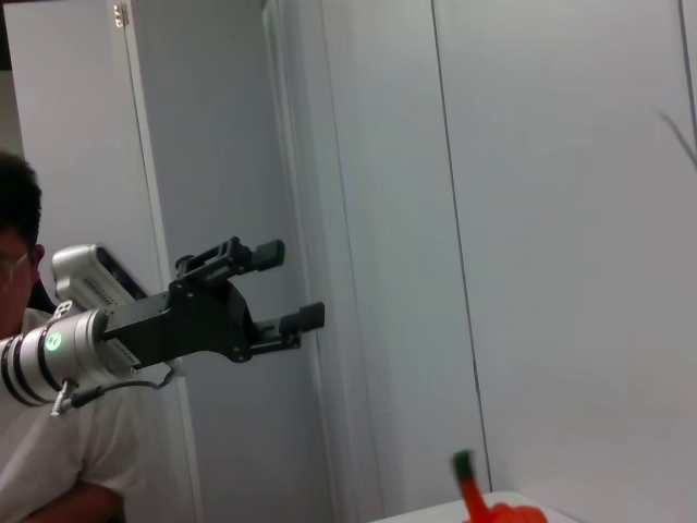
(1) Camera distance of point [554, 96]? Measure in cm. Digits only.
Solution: 66.2
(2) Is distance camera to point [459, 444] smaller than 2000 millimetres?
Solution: Yes.
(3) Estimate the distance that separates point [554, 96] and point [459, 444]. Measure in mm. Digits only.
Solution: 490
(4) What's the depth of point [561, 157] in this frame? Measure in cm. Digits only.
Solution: 66.4
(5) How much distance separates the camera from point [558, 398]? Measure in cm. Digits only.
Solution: 71.6
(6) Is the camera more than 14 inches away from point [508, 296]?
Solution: Yes.
